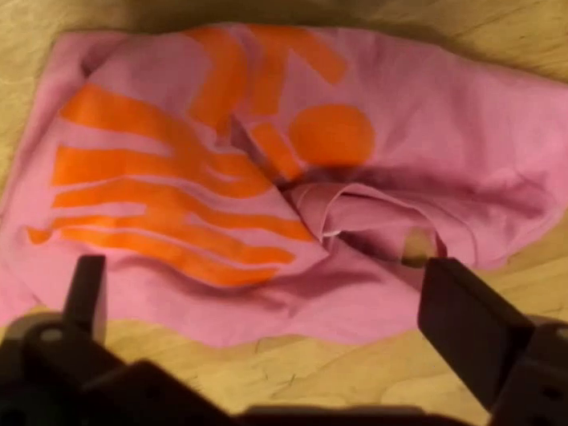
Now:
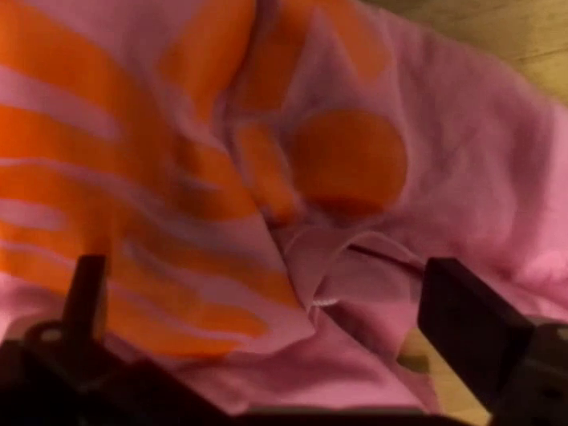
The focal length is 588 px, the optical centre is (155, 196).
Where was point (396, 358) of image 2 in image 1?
[400, 260]
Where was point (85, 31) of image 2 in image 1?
[140, 97]
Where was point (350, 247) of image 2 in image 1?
[342, 195]
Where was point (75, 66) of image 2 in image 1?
[137, 119]
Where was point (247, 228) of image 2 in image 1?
[266, 196]
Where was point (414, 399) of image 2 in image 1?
[412, 290]
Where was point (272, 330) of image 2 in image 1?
[297, 258]
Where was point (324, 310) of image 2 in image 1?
[336, 236]
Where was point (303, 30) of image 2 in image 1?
[281, 64]
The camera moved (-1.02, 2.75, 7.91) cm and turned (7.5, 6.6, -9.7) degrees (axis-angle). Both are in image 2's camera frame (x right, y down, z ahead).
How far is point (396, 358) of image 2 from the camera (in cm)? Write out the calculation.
Same point in image 1: (400, 260)
Lens distortion: small
Without the rotation = (400, 260) rotated by (-7.5, -6.6, 9.7) degrees = (309, 370)
Disparity in x = 309 - 396 = -87 px
Pixels from centre = 309 - 155 = 154 px
Depth = (focal length * move right - pixels from centre * move ahead) / disparity = (588 * (-1.02) - 154 * 7.91) / (-87) = (-599.76 - 1218.14) / (-87) = -1817.9 / (-87) = 20.9 cm
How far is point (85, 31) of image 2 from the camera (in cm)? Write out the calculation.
Same point in image 1: (140, 97)
Lens distortion: small
Without the rotation = (140, 97) rotated by (-7.5, -6.6, 9.7) degrees = (83, 167)
Disparity in y = 167 - 31 = 136 px
Pixels from centre = 167 - 196 = -29 px
Depth = (focal length * move down - pixels from centre * move ahead) / disparity = (588 * 2.75 - (-29) * 7.91) / 136 = (1617 - (-229.39)) / 136 = 1846.39 / 136 = 13.6 cm
